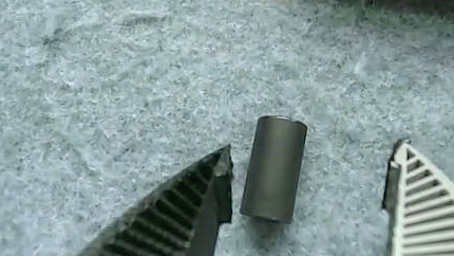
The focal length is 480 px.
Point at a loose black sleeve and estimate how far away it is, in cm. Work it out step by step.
Position in the image: (271, 168)
Edges: (265, 219), (284, 117)
Apparent span = √((284 - 265)² + (219 - 117)²) = 104 px
Physical span ≈ 3.4 cm
Distance from the camera = focal length × physical span / apparent span = 480 × 3.4 / 104 = 15.7 cm
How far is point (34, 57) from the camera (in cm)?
19.0
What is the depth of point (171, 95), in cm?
18.2
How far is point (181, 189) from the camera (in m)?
0.111
